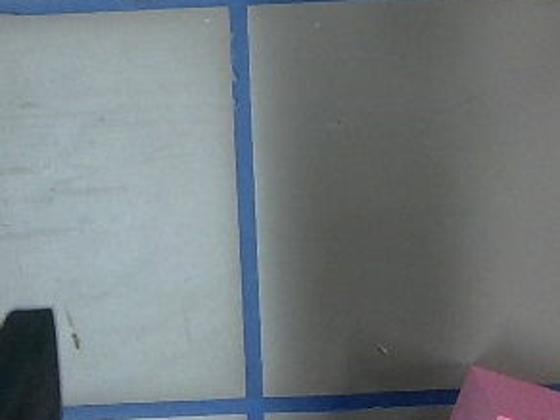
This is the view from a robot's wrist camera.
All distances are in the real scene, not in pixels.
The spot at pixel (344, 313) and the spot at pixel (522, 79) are 167 mm apart.
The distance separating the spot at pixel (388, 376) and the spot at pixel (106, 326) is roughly 166 mm.
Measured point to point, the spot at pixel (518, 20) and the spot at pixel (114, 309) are 280 mm apart.
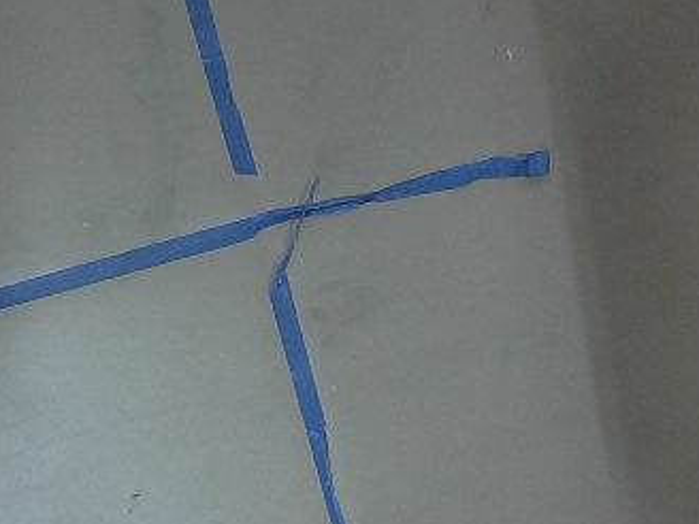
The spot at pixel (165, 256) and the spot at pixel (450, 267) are 131 mm apart.
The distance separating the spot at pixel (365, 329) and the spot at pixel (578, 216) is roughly 110 mm.
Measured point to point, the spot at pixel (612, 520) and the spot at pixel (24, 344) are 294 mm apart.
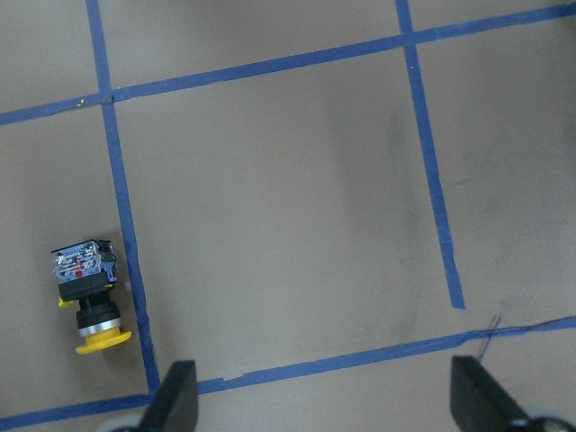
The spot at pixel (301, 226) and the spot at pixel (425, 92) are 142 mm apart.
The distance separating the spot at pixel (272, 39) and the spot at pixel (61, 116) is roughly 177 mm.
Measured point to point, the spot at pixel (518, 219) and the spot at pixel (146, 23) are 329 mm apart.
